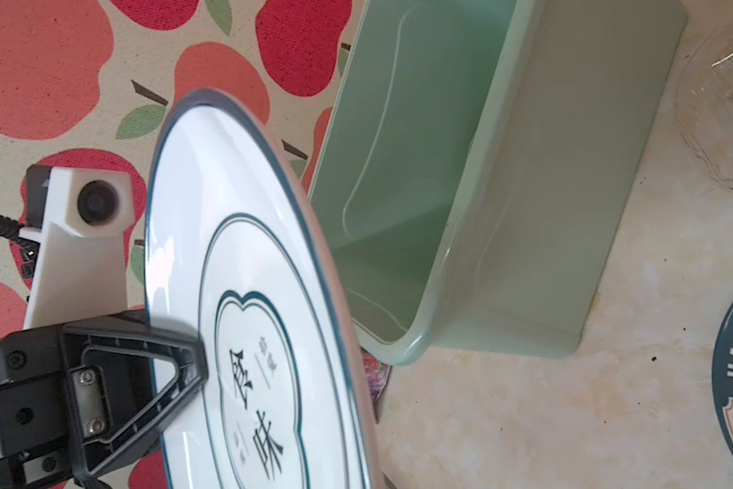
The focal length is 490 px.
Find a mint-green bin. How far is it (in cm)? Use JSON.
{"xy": [496, 131], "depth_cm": 29.7}
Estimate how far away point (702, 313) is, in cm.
35.2
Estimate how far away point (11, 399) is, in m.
0.210
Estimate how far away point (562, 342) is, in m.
0.412
